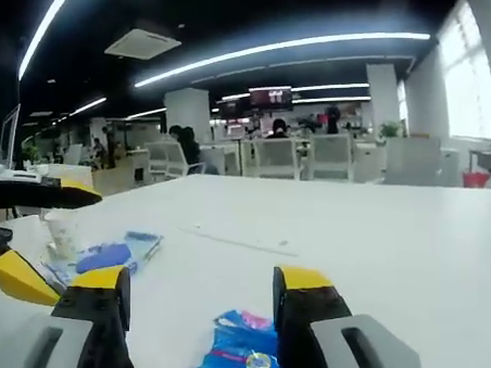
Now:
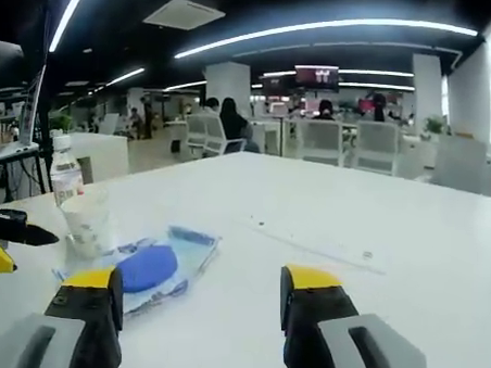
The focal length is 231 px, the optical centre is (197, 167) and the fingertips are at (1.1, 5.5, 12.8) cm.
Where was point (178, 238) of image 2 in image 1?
[132, 238]
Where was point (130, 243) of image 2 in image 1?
[97, 245]
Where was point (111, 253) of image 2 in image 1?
[82, 252]
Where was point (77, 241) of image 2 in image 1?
[57, 243]
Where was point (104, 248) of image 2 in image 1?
[77, 248]
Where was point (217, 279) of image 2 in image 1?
[167, 273]
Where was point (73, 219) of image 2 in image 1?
[54, 225]
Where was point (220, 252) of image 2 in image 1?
[164, 248]
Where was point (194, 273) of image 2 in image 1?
[142, 259]
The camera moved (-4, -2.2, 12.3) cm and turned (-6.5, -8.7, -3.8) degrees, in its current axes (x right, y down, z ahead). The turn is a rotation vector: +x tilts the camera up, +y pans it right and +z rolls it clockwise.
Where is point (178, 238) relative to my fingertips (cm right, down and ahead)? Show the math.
Match in image 1: (132, 238)
Lens distortion: too large to triangulate
Estimated depth ≈ 34.1 cm
Right of the camera ≈ -2.9 cm
Down from the camera ≈ 10.9 cm
From the fingertips = (right, down, depth) - fingertips = (-2.9, 10.9, 34.1) - (1.1, 5.5, 12.8) = (-4.0, 5.4, 21.3) cm
Is that point where the fingertips would close? no
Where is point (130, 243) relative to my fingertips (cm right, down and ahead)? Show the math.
Match in image 1: (97, 245)
Lens distortion: too large to triangulate
Estimated depth ≈ 33.8 cm
Right of the camera ≈ -10.5 cm
Down from the camera ≈ 12.0 cm
From the fingertips = (right, down, depth) - fingertips = (-10.5, 12.0, 33.8) - (1.1, 5.5, 12.8) = (-11.6, 6.5, 21.0) cm
Is that point where the fingertips would close? no
